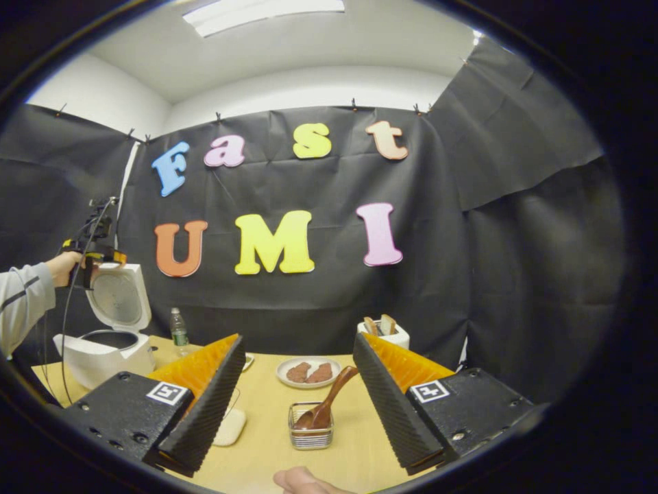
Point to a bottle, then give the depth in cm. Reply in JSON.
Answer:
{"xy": [177, 328], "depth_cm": 61.2}

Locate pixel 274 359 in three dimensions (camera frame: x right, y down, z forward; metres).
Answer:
(-0.187, 0.479, 0.697)

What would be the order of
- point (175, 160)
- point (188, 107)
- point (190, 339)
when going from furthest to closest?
point (188, 107) → point (175, 160) → point (190, 339)

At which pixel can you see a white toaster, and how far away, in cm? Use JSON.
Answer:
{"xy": [382, 331], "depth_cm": 61.6}

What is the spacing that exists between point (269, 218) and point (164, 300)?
2.394 ft

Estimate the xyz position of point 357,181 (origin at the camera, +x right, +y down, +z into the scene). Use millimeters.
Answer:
(144, -353, 1003)

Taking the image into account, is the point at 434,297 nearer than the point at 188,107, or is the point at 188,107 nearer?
the point at 434,297

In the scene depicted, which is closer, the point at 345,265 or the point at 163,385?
the point at 163,385

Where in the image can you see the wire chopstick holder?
[310, 432]

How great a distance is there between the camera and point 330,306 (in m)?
0.896

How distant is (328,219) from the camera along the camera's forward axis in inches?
38.47

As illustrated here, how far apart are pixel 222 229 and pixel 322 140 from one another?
73.6 centimetres

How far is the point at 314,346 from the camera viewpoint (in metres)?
0.870

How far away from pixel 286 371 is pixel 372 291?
1.662 feet

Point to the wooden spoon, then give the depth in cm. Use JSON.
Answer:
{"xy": [327, 408], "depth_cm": 29.4}

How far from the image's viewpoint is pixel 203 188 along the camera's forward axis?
958 mm

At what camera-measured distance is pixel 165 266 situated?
0.878m

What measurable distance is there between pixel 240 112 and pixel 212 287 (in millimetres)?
1239

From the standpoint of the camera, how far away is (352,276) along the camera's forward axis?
917mm

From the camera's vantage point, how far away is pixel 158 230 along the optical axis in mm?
903

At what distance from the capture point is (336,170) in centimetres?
102.8

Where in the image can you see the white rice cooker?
[104, 350]
